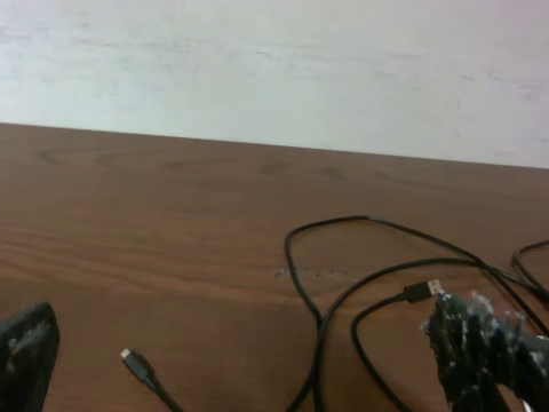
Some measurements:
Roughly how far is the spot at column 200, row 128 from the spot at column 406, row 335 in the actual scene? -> 42.5 centimetres
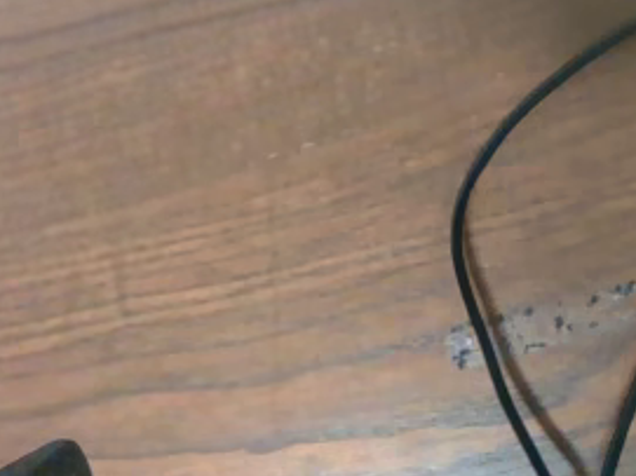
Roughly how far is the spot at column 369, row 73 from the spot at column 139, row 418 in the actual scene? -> 16.7 centimetres
